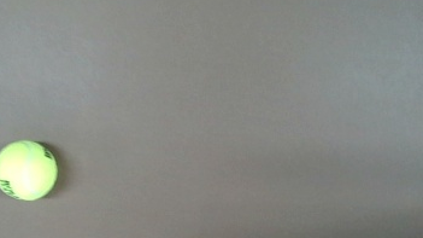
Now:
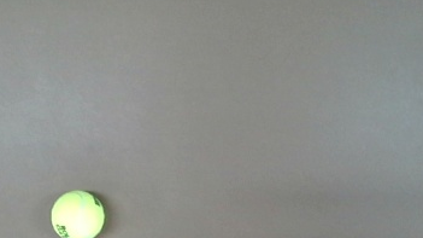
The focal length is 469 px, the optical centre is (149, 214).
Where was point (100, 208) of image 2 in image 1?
[52, 161]
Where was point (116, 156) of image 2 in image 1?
[71, 101]
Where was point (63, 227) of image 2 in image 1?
[7, 183]
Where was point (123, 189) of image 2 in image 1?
[79, 139]
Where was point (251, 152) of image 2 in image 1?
[226, 99]
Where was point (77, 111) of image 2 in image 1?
[25, 47]
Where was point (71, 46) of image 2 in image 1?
out of view
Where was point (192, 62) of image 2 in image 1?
out of view
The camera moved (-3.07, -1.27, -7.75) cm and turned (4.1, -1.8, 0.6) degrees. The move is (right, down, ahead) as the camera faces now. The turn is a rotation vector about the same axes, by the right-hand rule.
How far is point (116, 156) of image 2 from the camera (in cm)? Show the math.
Match in image 1: (71, 101)
Lens distortion: small
Without the rotation = (71, 101) rotated by (-4.1, 1.8, -0.6) degrees = (86, 137)
Disparity in x = 86 - 116 = -30 px
Pixels from centre = 86 - 149 = -63 px
Depth = (focal length * move right - pixels from centre * move ahead) / disparity = (469 * (-3.07) - (-63) * (-7.75)) / (-30) = (-1439.83 - 488.25) / (-30) = -1928.08 / (-30) = 64.3 cm
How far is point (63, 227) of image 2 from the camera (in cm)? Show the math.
Match in image 1: (7, 183)
Lens distortion: small
Without the rotation = (7, 183) rotated by (-4.1, 1.8, -0.6) degrees = (23, 218)
Disparity in x = 23 - 63 = -40 px
Pixels from centre = 23 - 149 = -126 px
Depth = (focal length * move right - pixels from centre * move ahead) / disparity = (469 * (-3.07) - (-126) * (-7.75)) / (-40) = (-1439.83 - 976.5) / (-40) = -2416.33 / (-40) = 60.4 cm
